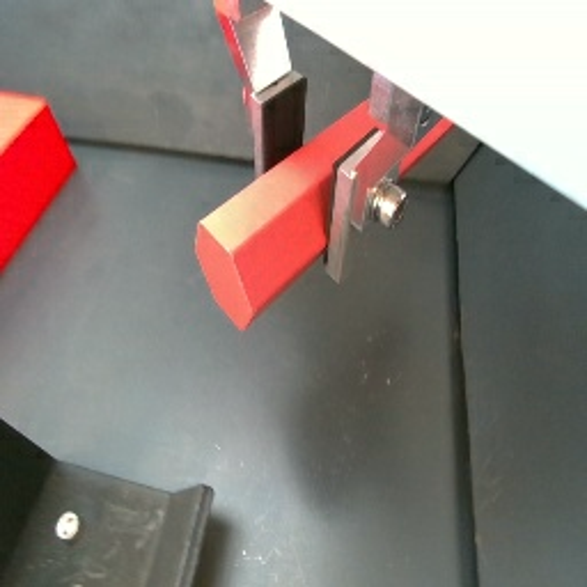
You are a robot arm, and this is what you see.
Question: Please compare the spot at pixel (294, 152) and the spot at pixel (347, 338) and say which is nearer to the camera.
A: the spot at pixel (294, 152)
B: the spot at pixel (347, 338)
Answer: A: the spot at pixel (294, 152)

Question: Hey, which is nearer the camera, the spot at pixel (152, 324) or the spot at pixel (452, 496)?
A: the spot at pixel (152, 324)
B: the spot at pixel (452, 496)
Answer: B: the spot at pixel (452, 496)

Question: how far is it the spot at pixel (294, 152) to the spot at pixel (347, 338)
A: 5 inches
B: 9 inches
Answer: A: 5 inches

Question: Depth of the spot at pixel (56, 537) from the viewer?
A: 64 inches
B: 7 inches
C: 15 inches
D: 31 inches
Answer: B: 7 inches

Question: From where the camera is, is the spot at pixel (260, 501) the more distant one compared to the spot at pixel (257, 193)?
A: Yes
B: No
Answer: A: Yes

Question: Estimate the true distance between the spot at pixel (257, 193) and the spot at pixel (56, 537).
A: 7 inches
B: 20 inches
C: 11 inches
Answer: A: 7 inches

